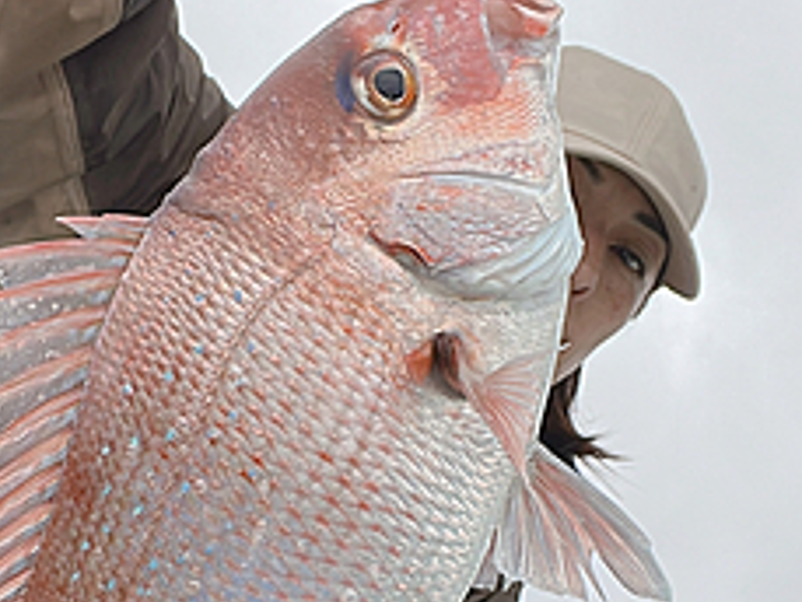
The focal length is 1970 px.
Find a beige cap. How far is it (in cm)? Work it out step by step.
Location: (639, 145)
Edge pixels: (579, 50), (698, 288)
Size in pixels = √((698 - 579)² + (288 - 50)²) = 266 px
Actual size ≈ 14.0 cm
Distance = focal length × actual size / size in pixels = 1970 × 14.0 / 266 = 103.7 cm
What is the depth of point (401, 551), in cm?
48.8
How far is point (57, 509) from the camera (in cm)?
51.2
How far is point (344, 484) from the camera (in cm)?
49.0
